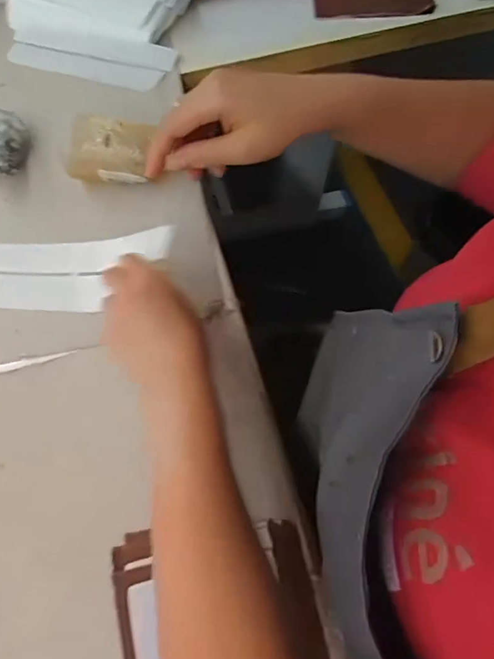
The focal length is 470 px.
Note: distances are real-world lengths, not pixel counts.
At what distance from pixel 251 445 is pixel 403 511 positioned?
0.178 m

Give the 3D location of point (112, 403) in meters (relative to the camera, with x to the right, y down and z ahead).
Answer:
(-0.135, 0.071, 0.467)

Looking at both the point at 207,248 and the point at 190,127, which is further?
the point at 207,248

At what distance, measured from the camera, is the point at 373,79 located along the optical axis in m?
0.332

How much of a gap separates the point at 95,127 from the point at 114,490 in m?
0.344

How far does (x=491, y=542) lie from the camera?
0.622ft

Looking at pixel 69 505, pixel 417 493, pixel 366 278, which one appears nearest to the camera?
pixel 417 493

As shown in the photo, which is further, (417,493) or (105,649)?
(105,649)

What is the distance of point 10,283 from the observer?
444mm

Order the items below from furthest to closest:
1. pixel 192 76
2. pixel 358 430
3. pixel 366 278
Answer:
pixel 366 278
pixel 192 76
pixel 358 430

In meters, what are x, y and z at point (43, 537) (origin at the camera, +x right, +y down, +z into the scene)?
(-0.173, 0.173, 0.405)

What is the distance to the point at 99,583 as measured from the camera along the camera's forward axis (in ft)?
1.306

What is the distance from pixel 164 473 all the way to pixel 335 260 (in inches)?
42.32

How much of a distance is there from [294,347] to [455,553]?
0.447 metres

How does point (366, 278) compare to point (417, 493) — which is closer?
point (417, 493)

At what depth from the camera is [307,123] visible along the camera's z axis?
0.310 metres

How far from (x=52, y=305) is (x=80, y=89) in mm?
297

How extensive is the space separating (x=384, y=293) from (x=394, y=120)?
3.260 feet

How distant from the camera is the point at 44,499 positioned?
1.376 ft

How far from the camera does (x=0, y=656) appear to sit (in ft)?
1.145

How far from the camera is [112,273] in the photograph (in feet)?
1.143

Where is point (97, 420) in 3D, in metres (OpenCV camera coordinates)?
(-0.147, 0.086, 0.460)

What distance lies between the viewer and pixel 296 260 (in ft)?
4.335
